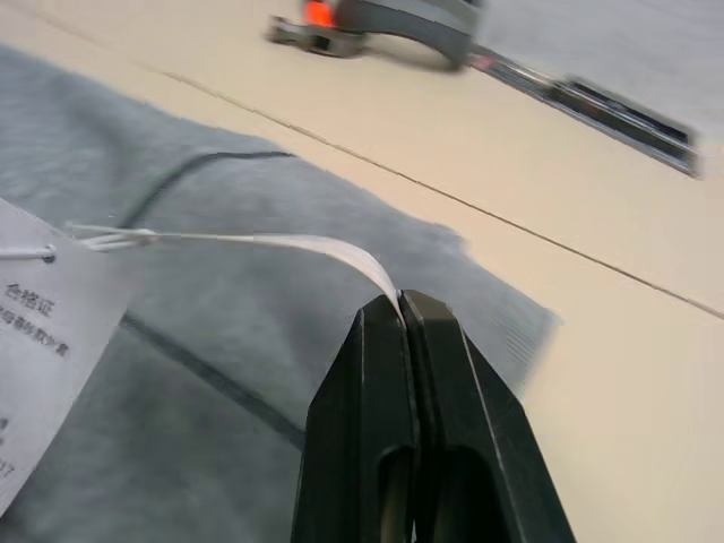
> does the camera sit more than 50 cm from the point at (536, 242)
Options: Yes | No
No
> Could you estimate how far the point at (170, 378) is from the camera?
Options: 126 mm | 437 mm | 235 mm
126 mm
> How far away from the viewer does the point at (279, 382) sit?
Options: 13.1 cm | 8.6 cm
13.1 cm
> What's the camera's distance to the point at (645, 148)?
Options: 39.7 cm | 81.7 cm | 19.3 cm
39.7 cm
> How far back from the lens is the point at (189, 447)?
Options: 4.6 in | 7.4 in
4.6 in
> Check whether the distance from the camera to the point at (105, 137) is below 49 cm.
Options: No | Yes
Yes
